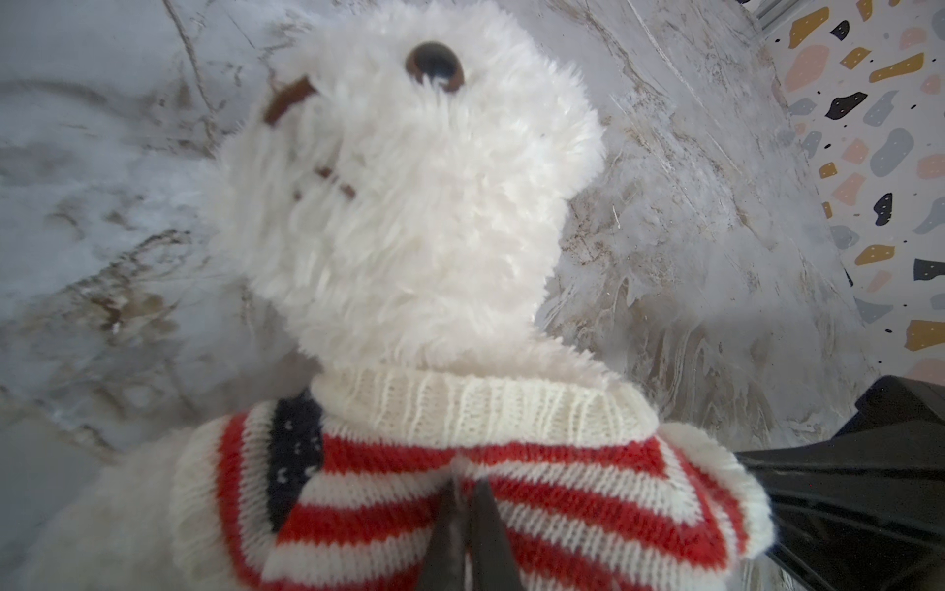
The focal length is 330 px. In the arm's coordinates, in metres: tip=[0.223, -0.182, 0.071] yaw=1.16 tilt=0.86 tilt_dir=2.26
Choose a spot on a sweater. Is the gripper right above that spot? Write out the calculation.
Sweater: pixel (562, 491)
Spot straight below the gripper: (397, 471)
Error right in the picture: about 0.015 m
Error up in the picture: about 0.005 m, ignoring height (the point only appears below the landing spot because of the viewpoint)
Picture right, in the arm's axes = (cos(yaw), sin(yaw)) = (cos(1.16), sin(1.16)) = (0.399, 0.917)
Picture up, in the arm's axes = (-sin(yaw), cos(yaw)) = (-0.917, 0.399)
Move = error right * picture right + error up * picture up = 0.015 * (0.399, 0.917) + 0.005 * (-0.917, 0.399) = (0.001, 0.016) m
Goal = tip + move = (0.223, -0.182) + (0.001, 0.016) = (0.224, -0.166) m
Distance to move = sqrt(0.001^2 + 0.016^2) = 0.016 m
Lined up (within 0.02 m)? 0.016 < 0.02, so yes
